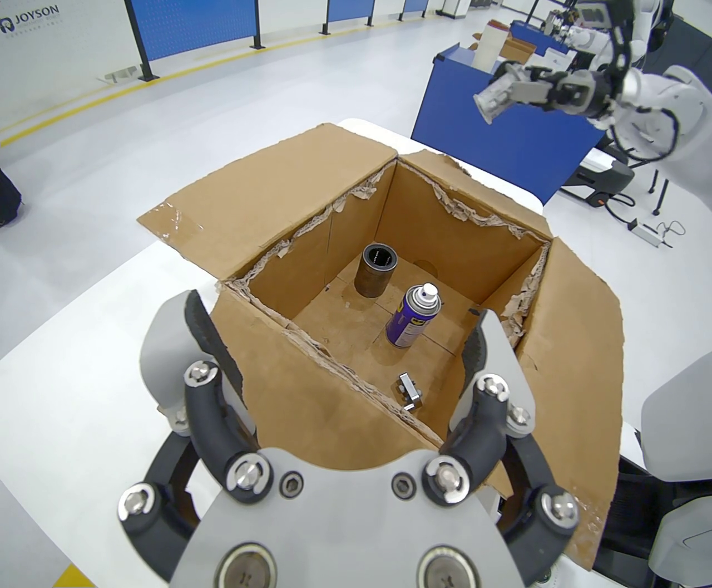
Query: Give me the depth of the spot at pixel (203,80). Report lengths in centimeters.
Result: about 231.9 cm
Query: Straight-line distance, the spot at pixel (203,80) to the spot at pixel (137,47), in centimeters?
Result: about 54.7 cm
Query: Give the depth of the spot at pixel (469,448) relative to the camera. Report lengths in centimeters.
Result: about 6.6 cm
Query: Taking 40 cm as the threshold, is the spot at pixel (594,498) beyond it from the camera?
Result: no
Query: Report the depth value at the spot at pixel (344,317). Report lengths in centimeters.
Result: about 39.3 cm
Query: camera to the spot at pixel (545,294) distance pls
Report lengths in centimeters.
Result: about 26.0 cm
